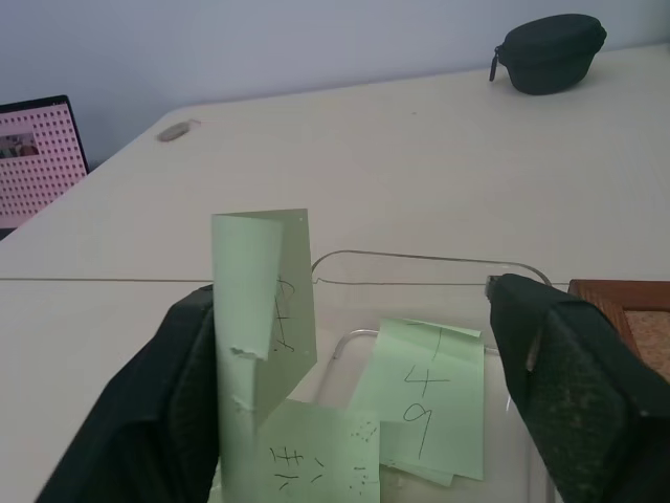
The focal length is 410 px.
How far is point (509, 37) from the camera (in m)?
0.43
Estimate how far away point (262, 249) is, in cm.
6.8
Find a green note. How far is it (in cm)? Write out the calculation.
Position in the image: (422, 381)
Edge pixels: (358, 386), (483, 406)
Size in pixels = √((483 − 358)² + (406 − 386)²) = 127 px
Physical size ≈ 5.9 cm
Distance from the camera = focal length × physical size / size in pixels = 410 × 5.9 / 127 = 19.0 cm
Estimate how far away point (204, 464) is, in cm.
6.4
